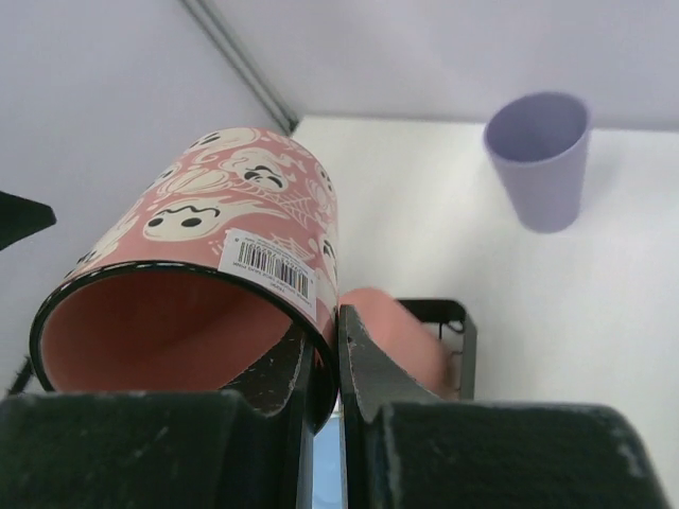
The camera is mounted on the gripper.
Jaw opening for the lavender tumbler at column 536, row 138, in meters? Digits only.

0.077

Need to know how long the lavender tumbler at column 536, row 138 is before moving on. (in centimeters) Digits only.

13.8

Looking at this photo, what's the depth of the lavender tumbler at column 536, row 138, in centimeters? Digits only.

40.9

